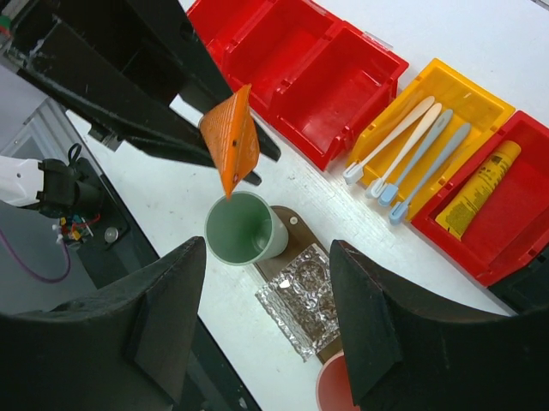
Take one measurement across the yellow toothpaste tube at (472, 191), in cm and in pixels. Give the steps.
Physical size: about 14.1 cm
Edges: (447, 229), (508, 141)
Size in pixels = sqrt((508 - 447)^2 + (229 - 141)^2) = 107 px
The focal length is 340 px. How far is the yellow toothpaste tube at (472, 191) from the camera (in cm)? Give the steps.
Distance from the camera = focal length * physical size / size in pixels = 340 * 14.1 / 107 = 44.8 cm
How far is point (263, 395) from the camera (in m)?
0.505
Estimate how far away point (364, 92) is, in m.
0.536
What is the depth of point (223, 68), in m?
0.555
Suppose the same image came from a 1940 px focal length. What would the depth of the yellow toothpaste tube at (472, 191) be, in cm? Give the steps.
Distance from the camera = focal length * physical size / size in pixels = 1940 * 14.1 / 107 = 255.6 cm
